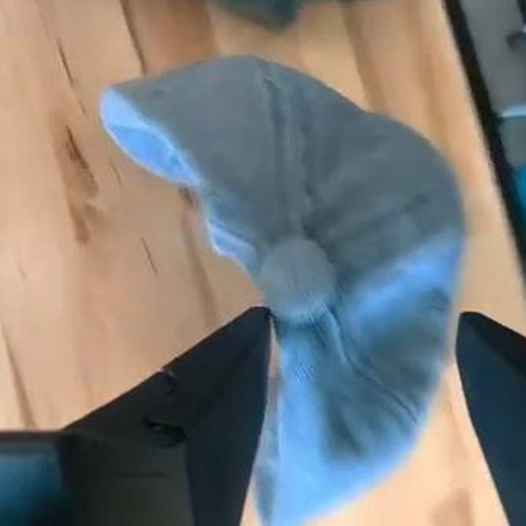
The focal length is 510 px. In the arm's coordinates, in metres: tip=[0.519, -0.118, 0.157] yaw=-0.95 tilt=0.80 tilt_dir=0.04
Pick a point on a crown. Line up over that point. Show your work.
Crown: pixel (327, 260)
Spot straight below the gripper: (332, 347)
Offset right in the image ≈ -0.003 m
Offset up in the image ≈ 0.021 m
Image right, in the arm's axes = (cos(yaw), sin(yaw)) = (cos(-0.95), sin(-0.95)) = (0.582, -0.813)
Image up, in the arm's axes = (-sin(yaw), cos(yaw)) = (0.813, 0.582)
Move = offset right × image right + offset up × image up = -0.003 × (0.582, -0.813) + 0.021 × (0.813, 0.582) = (0.015, 0.015) m
New position = tip + move = (0.519, -0.118) + (0.015, 0.015) = (0.534, -0.103) m
Length of the move = √(0.015² + 0.015²) = 0.021 m
Already lined up (within 0.02 m)? 0.021 ≥ 0.02, so no
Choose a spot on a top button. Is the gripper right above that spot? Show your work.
Top button: pixel (296, 268)
Spot straight below the gripper: (332, 347)
Offset right in the image ≈ -0.012 m
Offset up in the image ≈ 0.017 m
Image right, in the arm's axes = (cos(yaw), sin(yaw)) = (cos(-0.95), sin(-0.95)) = (0.582, -0.813)
Image up, in the arm's axes = (-sin(yaw), cos(yaw)) = (0.813, 0.582)
Move = offset right × image right + offset up × image up = -0.012 × (0.582, -0.813) + 0.017 × (0.813, 0.582) = (0.007, 0.020) m
New position = tip + move = (0.519, -0.118) + (0.007, 0.020) = (0.526, -0.098) m
Length of the move = √(0.007² + 0.020²) = 0.021 m
Lined up (within 0.02 m)? 0.021 ≥ 0.02, so no
